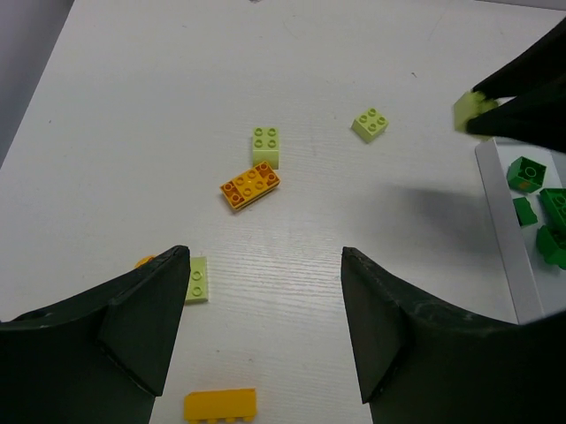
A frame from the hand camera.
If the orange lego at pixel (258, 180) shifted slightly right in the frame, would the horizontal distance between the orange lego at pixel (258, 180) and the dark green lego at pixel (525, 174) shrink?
yes
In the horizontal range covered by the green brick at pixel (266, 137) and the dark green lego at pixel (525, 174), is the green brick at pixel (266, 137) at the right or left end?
left
